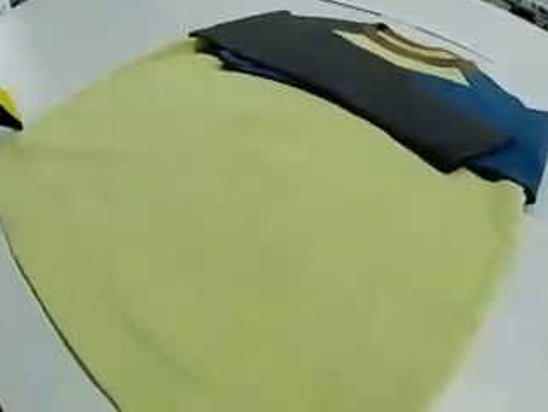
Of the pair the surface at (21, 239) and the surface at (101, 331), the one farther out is the surface at (21, 239).
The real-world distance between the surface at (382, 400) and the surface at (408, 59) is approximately 32.7 centimetres.
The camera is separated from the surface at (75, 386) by 11.9 centimetres.
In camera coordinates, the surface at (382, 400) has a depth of 11.7 centimetres.
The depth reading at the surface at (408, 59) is 33.5 centimetres.
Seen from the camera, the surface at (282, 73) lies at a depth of 29.3 centimetres.
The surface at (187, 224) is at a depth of 17.9 centimetres.
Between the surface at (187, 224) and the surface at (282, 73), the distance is 17.4 centimetres.
